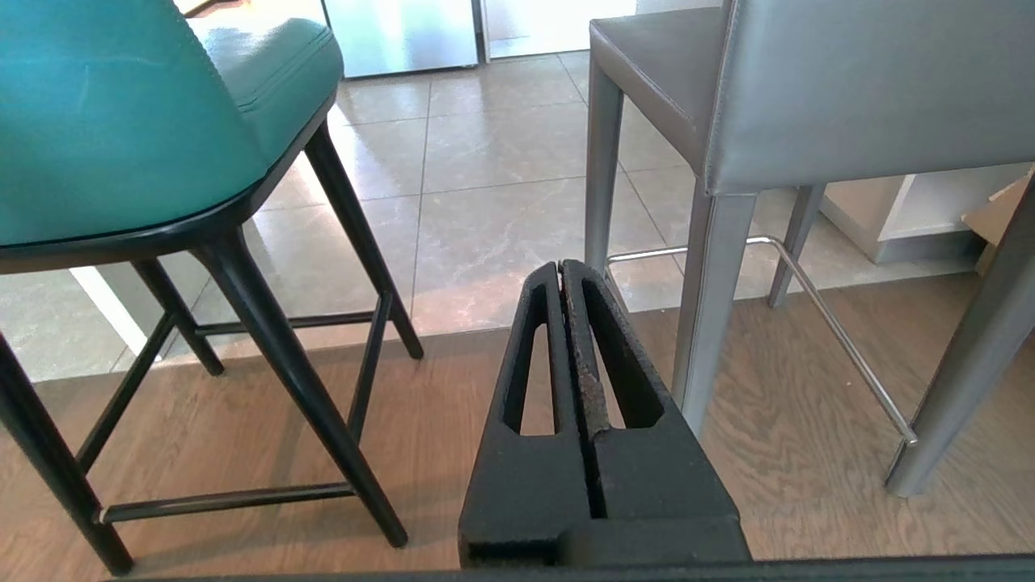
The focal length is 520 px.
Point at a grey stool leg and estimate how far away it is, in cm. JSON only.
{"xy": [720, 212], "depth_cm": 42.5}
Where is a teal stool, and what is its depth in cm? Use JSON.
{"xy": [163, 115], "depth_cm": 35.0}
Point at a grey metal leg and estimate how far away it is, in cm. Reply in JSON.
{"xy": [997, 324], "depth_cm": 56.7}
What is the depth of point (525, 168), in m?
1.644
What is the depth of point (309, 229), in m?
1.437
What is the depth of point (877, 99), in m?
0.379
